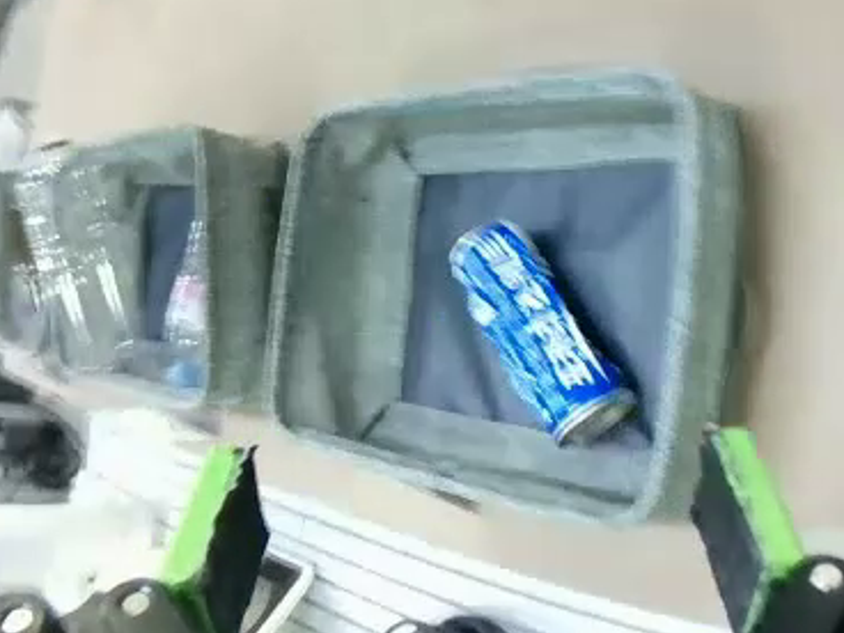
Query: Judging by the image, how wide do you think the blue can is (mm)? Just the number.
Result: 47
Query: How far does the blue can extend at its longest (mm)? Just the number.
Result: 138
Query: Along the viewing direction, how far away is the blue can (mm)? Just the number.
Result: 423
